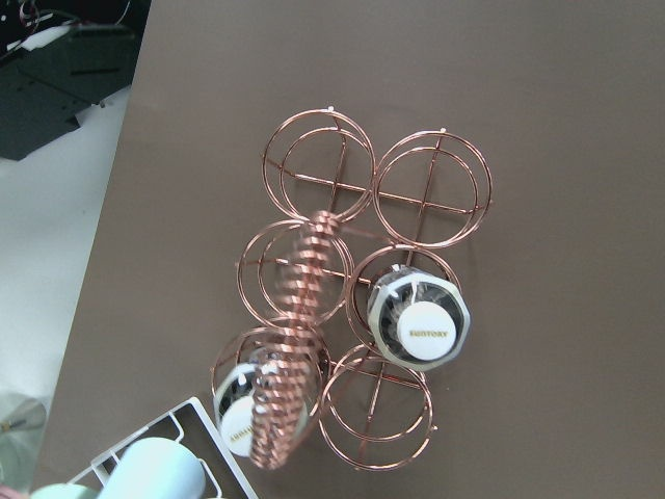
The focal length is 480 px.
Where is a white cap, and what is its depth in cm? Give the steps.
Pixel: (426, 327)
Edge pixels: (405, 309), (447, 351)
Size in the image = √((447 − 405)² + (351 − 309)²) = 59 px
Physical size ≈ 3.6 cm
Depth = focal length × physical size ÷ size in the image = 480 × 3.6 ÷ 59 = 29.3 cm
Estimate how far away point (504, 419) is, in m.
0.463
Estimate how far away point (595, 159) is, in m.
0.451
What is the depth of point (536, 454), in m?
0.459
